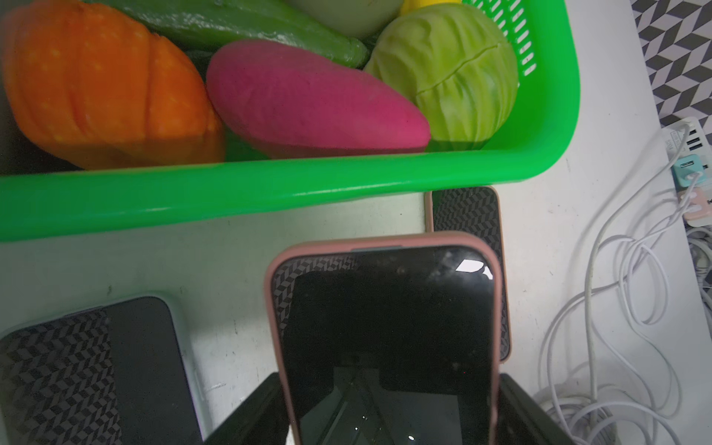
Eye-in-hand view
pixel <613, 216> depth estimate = 30.5cm
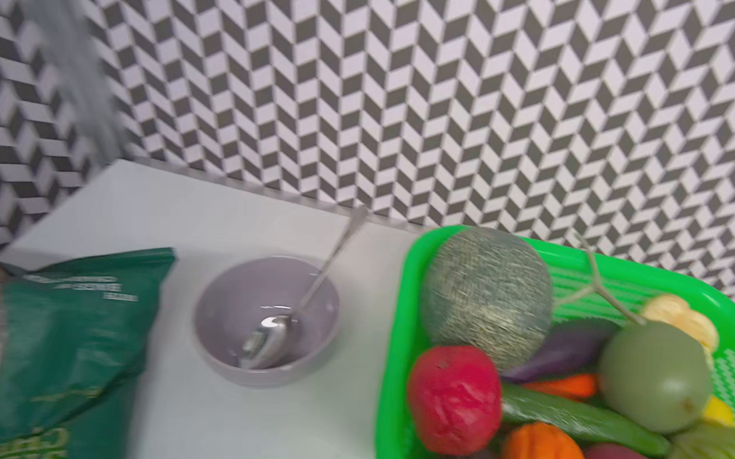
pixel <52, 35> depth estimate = 45.8cm
